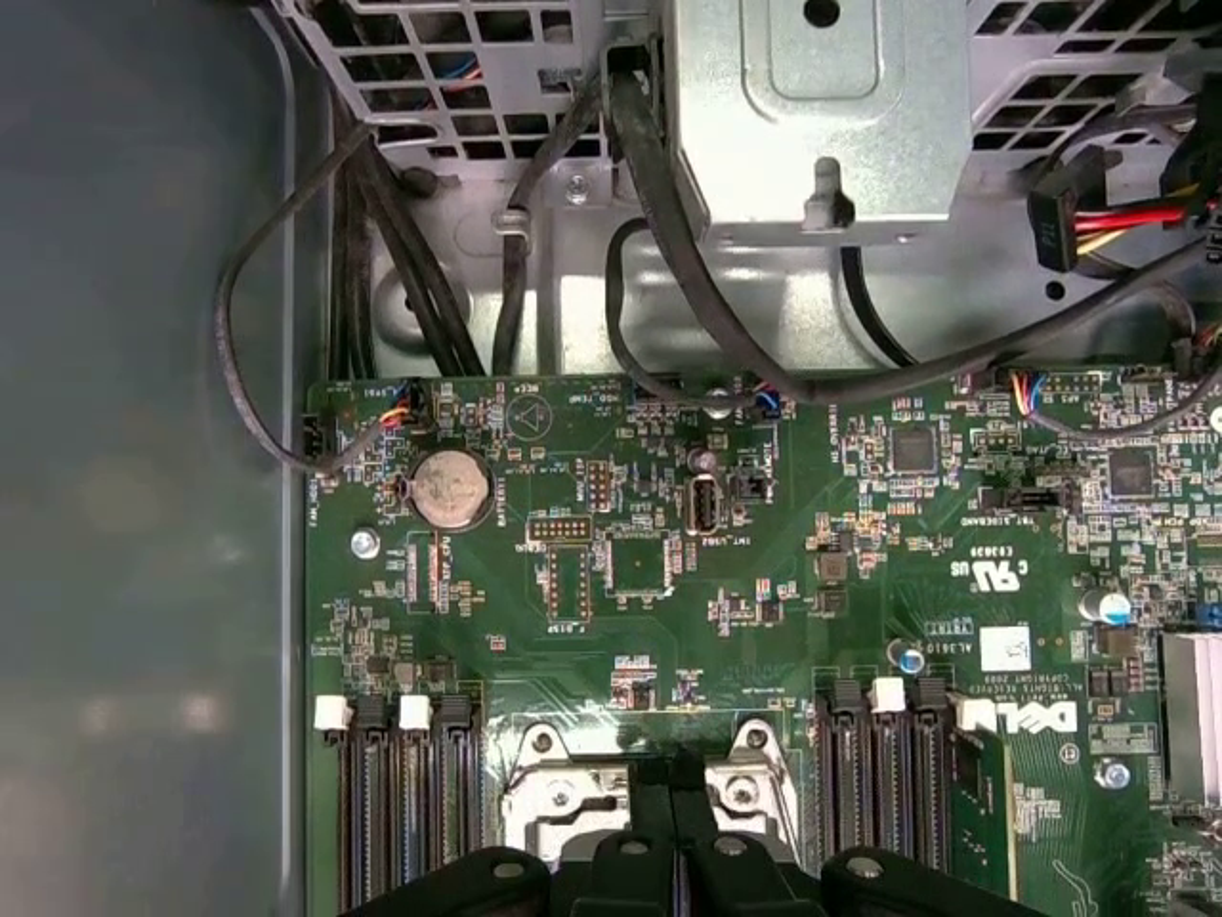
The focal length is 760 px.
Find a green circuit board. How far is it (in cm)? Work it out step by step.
Pixel: (663, 574)
Opposite edges: (307, 643), (1157, 648)
Apparent size = sqrt((1157 - 307)^2 + (648 - 643)^2) = 850 px
Physical size: about 22.5 cm
Distance from the camera = focal length * physical size / apparent size = 760 * 22.5 / 850 = 20.1 cm
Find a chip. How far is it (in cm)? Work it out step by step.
Pixel: (1131, 467)
Opposite edges: (1132, 449), (1132, 497)
Apparent size = 497 - 449 = 48 px
Physical size: about 1.3 cm
Distance from the camera = focal length * physical size / apparent size = 760 * 1.3 / 48 = 20.6 cm
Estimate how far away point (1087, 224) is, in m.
0.166
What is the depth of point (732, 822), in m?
0.189
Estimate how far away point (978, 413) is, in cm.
20.2
